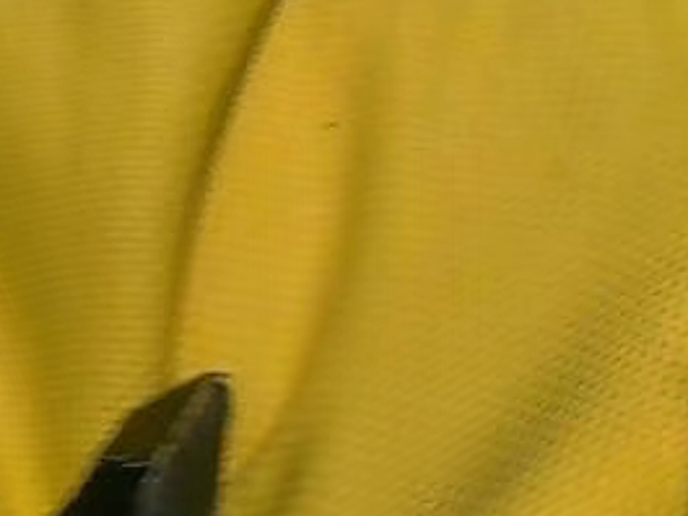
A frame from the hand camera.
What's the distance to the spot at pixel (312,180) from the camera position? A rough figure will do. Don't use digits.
one hundred thirty-one millimetres

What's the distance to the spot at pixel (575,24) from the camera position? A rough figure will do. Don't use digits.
one hundred thirty-one millimetres

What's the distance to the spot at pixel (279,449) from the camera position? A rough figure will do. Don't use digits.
one hundred fifteen millimetres

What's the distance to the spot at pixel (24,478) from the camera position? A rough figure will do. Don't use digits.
one hundred twelve millimetres

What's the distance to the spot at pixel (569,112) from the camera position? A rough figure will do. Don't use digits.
one hundred twenty-five millimetres

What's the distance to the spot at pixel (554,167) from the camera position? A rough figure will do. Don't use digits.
one hundred twenty-two millimetres

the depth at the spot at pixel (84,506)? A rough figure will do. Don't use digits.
eighty-four millimetres

